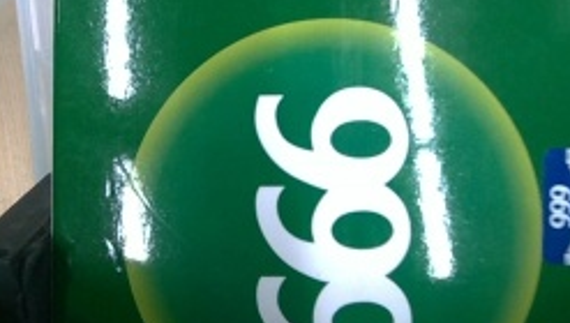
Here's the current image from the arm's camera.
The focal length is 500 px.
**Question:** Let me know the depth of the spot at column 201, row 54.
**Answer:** 0.065 m

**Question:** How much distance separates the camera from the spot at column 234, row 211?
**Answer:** 0.067 m

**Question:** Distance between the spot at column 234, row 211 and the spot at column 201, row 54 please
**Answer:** 0.021 m

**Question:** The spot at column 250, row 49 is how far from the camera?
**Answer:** 0.065 m

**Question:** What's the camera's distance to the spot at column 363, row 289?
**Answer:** 0.068 m

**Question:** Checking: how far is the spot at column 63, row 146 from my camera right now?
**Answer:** 0.066 m

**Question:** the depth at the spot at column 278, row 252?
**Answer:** 0.067 m

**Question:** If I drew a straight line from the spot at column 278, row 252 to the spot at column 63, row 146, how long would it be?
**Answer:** 0.032 m

